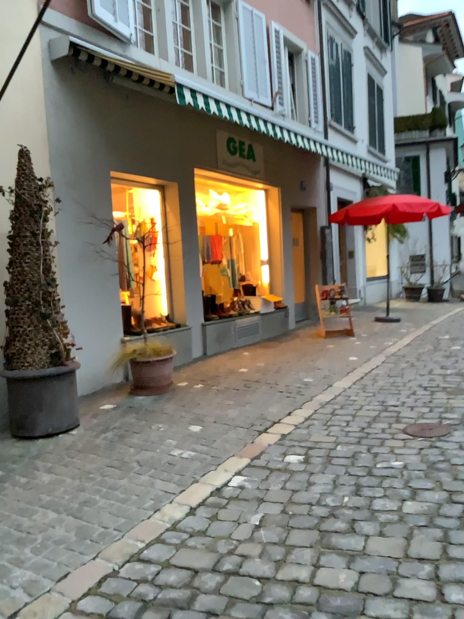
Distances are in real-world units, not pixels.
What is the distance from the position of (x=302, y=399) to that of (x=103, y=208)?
2549 millimetres

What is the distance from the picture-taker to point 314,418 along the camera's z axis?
4.01 meters

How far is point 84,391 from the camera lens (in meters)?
4.98

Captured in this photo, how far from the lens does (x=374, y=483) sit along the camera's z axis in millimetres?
2781

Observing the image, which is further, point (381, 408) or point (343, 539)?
point (381, 408)

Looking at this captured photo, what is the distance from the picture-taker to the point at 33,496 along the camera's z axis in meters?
2.92

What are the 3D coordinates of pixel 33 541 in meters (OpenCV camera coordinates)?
(-0.95, 1.15, 2.46)

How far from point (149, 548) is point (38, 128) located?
3.61 meters

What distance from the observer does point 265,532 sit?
242 centimetres

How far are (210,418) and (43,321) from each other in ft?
4.88

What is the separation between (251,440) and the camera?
362cm

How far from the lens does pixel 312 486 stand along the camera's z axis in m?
2.84

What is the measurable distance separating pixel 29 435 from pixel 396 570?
2813 millimetres

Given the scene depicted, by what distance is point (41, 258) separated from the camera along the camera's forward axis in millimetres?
3879

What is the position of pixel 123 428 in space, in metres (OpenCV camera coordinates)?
(-0.83, 0.96, 3.94)

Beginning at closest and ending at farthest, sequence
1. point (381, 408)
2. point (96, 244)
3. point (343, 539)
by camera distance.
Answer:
1. point (343, 539)
2. point (381, 408)
3. point (96, 244)

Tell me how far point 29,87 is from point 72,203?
40.0 inches

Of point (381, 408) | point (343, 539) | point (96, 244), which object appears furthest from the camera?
point (96, 244)

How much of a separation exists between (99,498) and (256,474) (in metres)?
0.91

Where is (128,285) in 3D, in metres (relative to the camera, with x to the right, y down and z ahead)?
(-0.96, -0.16, 4.78)

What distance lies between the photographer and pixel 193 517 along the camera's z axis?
8.58 feet

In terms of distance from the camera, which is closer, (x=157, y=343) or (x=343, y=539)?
(x=343, y=539)
